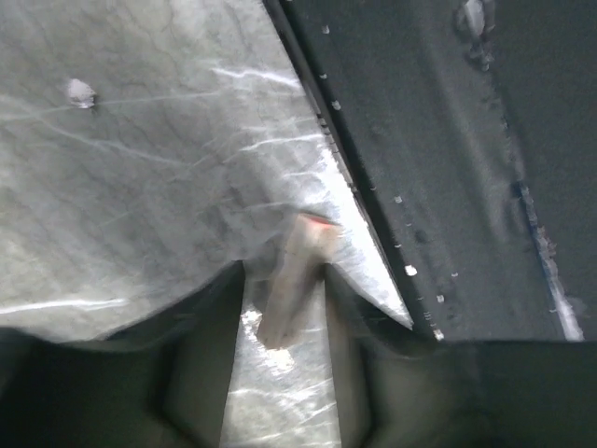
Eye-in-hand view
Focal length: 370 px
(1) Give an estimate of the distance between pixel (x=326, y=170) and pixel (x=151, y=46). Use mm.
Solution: 79 millimetres.
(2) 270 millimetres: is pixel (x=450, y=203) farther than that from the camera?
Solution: No.
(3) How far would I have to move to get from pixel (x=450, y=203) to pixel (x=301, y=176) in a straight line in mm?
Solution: 66 millimetres.
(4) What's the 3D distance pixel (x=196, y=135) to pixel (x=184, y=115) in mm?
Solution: 8 millimetres.
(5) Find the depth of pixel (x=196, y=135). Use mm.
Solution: 138 millimetres.
